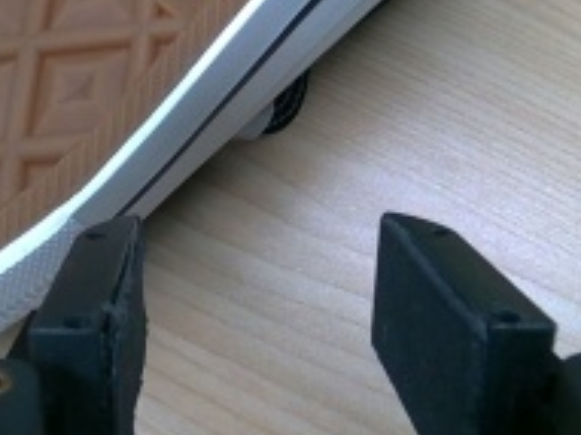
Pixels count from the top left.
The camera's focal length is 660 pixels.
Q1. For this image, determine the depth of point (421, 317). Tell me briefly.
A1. The camera is 9.0 centimeters from point (421, 317).

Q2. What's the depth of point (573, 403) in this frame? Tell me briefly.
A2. Point (573, 403) sits about 6.9 centimeters away.

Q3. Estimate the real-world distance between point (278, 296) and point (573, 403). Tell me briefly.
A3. It's about 11.0 centimeters.

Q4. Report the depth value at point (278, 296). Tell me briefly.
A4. That's 17.4 centimeters.

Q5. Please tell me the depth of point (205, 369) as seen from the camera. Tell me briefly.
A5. Roughly 16.6 centimeters.

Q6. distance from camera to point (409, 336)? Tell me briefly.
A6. It's roughly 9.5 centimeters from the lens.

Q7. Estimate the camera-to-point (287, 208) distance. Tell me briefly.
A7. Looks like 18.4 centimeters.

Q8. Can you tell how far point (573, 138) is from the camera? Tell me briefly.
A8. Approximately 19.7 centimeters.

